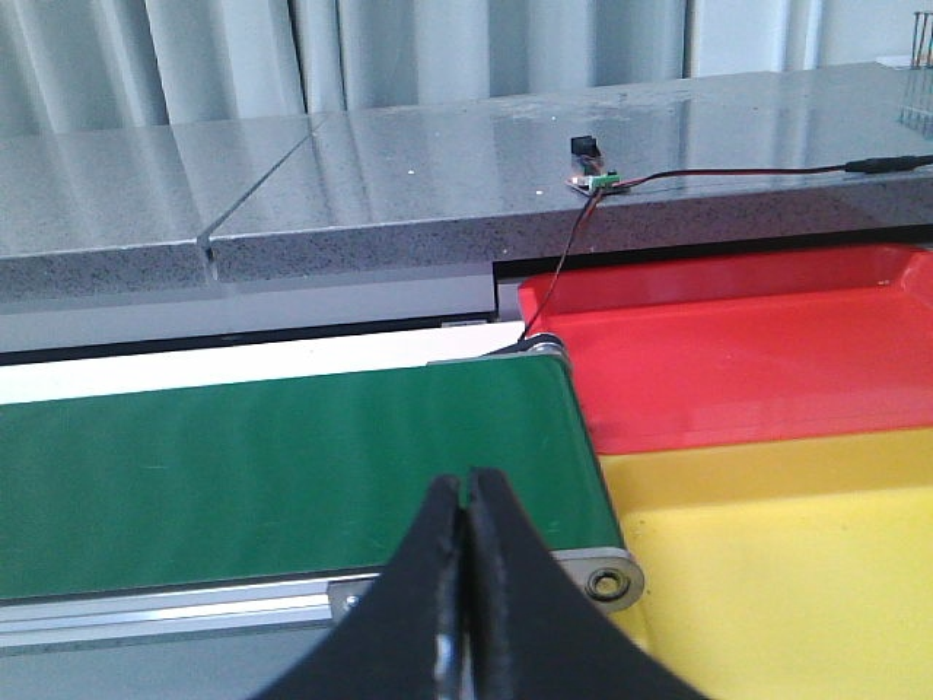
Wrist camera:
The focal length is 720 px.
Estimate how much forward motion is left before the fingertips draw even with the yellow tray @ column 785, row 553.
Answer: about 7 in
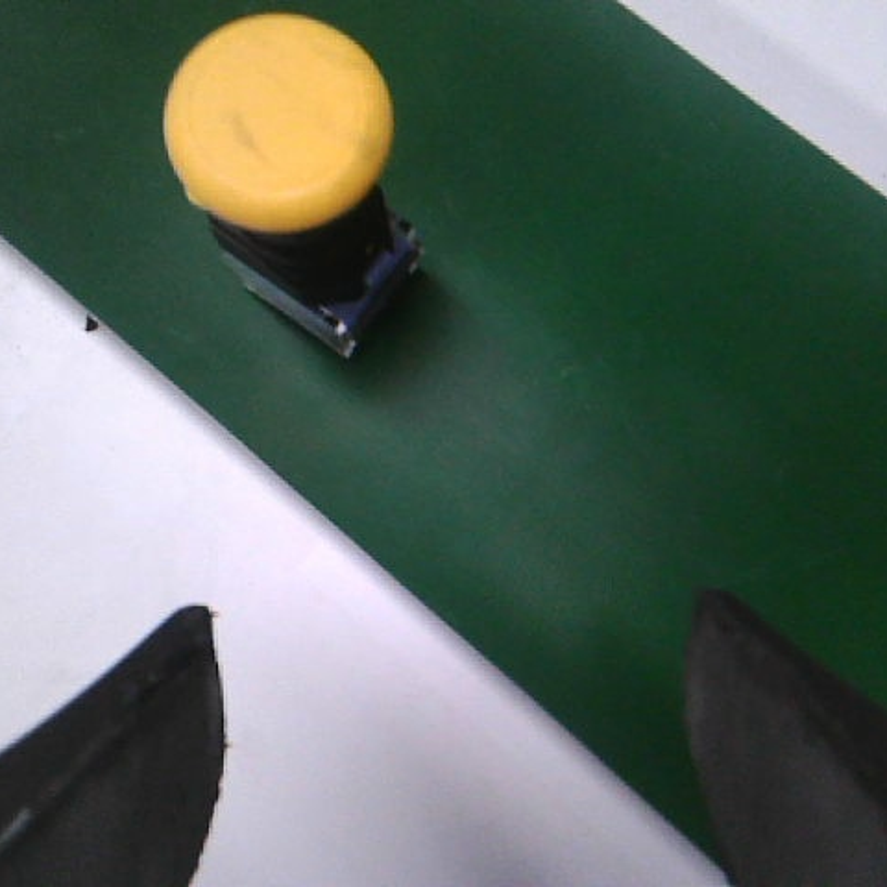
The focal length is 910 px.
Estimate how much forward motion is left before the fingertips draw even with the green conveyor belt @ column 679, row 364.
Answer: about 4 in
